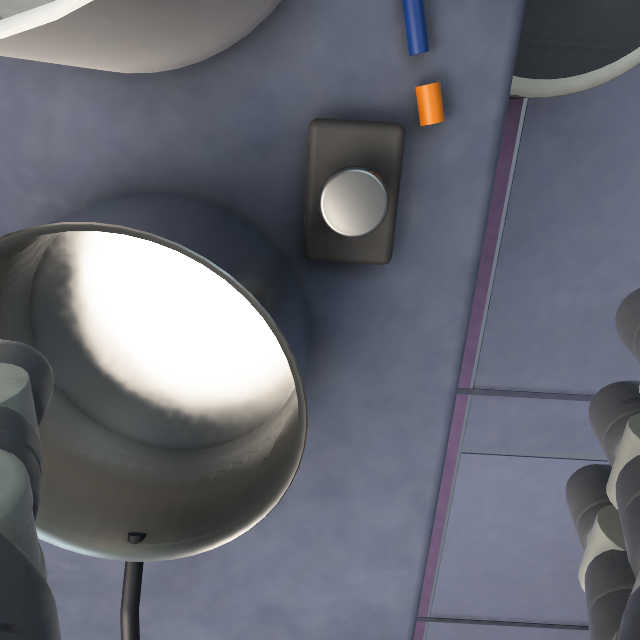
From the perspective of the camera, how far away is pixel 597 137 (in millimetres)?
1217

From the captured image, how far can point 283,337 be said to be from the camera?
36.2cm

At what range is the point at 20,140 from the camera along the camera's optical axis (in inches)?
18.12

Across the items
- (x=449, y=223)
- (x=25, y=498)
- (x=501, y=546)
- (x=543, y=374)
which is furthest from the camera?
(x=501, y=546)

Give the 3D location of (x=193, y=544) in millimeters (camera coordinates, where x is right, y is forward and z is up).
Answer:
(-106, 442, -188)

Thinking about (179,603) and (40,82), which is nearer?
(40,82)

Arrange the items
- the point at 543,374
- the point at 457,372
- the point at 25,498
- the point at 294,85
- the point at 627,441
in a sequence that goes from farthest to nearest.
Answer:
the point at 543,374 → the point at 457,372 → the point at 294,85 → the point at 627,441 → the point at 25,498

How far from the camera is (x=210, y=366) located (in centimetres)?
53.6

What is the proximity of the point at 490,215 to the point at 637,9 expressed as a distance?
49.0cm

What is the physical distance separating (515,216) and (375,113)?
949mm

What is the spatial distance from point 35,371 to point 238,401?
41.1cm

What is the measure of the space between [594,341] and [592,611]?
4.755 feet

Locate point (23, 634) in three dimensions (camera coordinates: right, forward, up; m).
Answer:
(-0.041, 0.072, -0.043)

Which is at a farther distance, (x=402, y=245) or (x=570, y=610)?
(x=570, y=610)

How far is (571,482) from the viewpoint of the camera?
16.8 cm

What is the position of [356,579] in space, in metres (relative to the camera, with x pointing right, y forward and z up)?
(0.045, 0.651, -0.320)

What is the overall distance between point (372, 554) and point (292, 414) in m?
0.259

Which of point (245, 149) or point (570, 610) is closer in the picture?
point (245, 149)

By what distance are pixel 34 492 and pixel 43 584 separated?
30mm

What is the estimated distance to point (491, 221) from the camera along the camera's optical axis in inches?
50.77

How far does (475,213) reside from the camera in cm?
47.7

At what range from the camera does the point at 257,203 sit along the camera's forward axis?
0.477m

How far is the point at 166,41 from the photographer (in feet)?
1.021
